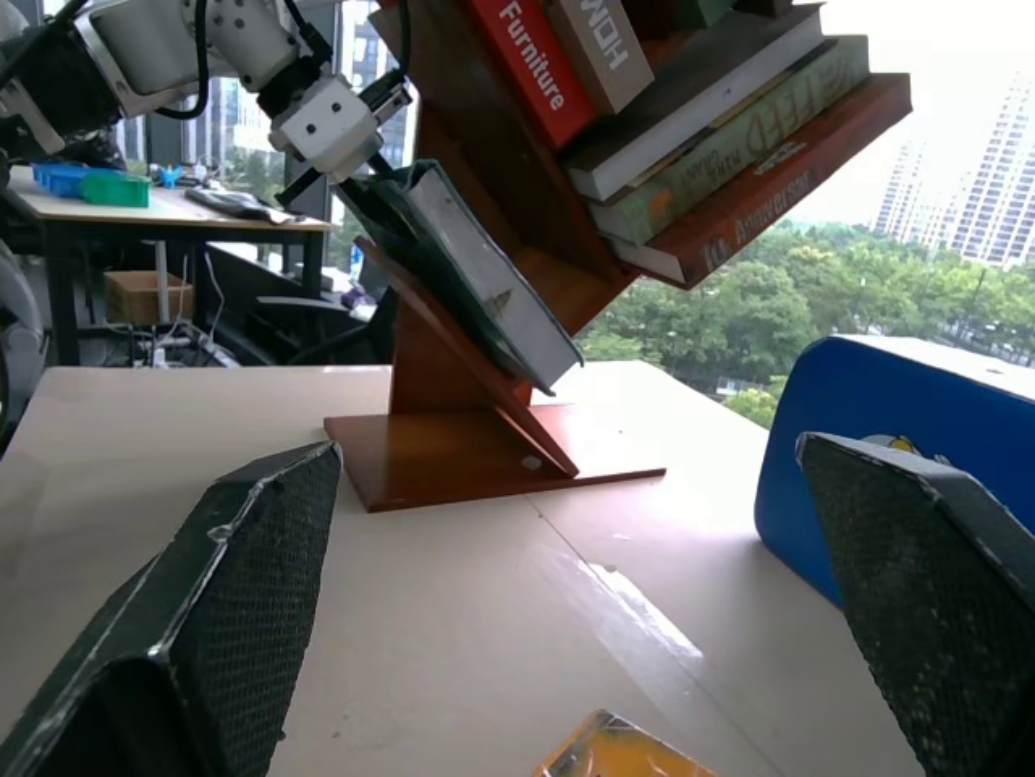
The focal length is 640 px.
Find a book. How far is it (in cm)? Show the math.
Pixel: (699, 243)
Edge pixels: (641, 269), (910, 101)
Span in the image = sqrt((910 - 641)^2 + (269 - 101)^2) = 317 px
Physical span ≈ 22.7 cm
Depth = focal length * physical span / span in the image = 640 * 22.7 / 317 = 45.8 cm
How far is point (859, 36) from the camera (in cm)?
46.0
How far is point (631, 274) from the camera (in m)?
0.504
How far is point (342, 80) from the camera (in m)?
0.378
